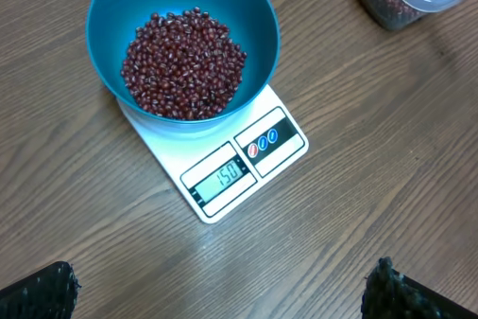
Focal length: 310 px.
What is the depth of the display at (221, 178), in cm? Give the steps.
Physical size ≈ 5.1 cm
Opposite edges: (200, 194), (238, 167)
Size in the image = √((238 − 200)² + (194 − 167)²) = 47 px
Distance from the camera = focal length × physical size ÷ size in the image = 310 × 5.1 ÷ 47 = 33.6 cm
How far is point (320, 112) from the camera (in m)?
0.38
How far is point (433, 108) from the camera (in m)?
0.40
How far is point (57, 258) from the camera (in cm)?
31.0
